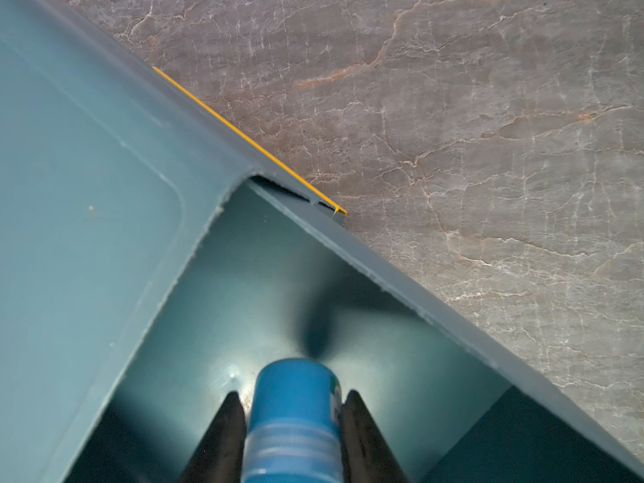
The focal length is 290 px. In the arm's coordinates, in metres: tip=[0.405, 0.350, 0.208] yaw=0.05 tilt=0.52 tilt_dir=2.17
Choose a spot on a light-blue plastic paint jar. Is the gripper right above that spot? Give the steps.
Light-blue plastic paint jar: at (293, 459)
Going straight down, the gripper lands at: (290, 411)
Error right in the image ≈ 0.009 m
Error up in the image ≈ 0.006 m (measured in the arm's xy plane; from this camera angle, the point appears below the landing spot)
Image right, in the arm's axes = (cos(yaw), sin(yaw)) = (cos(0.05), sin(0.05)) = (0.999, 0.050)
Image up, in the arm's axes = (-sin(yaw), cos(yaw)) = (-0.050, 0.999)
Move = error right × image right + error up × image up = 0.009 × (0.999, 0.050) + 0.006 × (-0.050, 0.999) = (0.009, 0.006) m
New position = tip + move = (0.405, 0.350) + (0.009, 0.006) = (0.414, 0.356) m
Length of the move = √(0.009² + 0.006²) = 0.011 m
Lined up (within 0.02 m)? 0.011 < 0.02, so yes
